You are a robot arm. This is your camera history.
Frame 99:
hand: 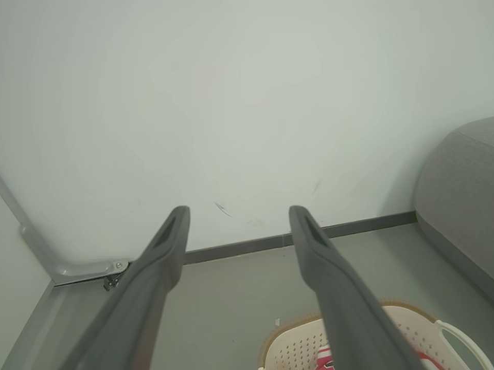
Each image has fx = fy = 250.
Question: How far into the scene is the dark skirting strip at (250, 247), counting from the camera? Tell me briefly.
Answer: 74.6 cm from the camera.

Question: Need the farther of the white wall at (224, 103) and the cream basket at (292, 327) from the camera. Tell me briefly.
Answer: The white wall is the farther one.

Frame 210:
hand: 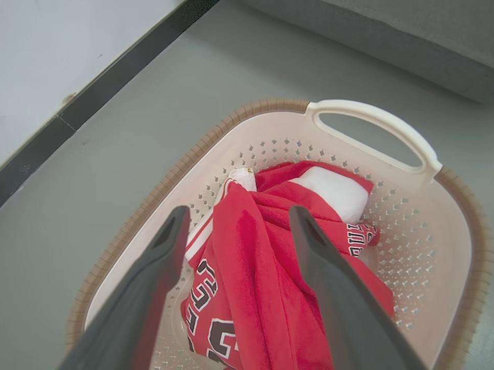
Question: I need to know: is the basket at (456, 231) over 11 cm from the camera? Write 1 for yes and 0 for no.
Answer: 1

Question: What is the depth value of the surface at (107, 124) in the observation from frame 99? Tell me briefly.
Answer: 52.7 cm or so.

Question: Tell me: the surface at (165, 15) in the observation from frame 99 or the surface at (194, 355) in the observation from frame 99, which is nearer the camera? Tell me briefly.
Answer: The surface at (165, 15) in the observation from frame 99, it seems.

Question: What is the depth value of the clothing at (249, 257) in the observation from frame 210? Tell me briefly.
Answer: About 22.1 cm from the camera.

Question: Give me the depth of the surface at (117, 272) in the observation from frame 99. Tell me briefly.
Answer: The surface at (117, 272) in the observation from frame 99 sits about 66.8 cm away.

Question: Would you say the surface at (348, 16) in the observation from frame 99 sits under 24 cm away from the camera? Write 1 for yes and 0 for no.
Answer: 0

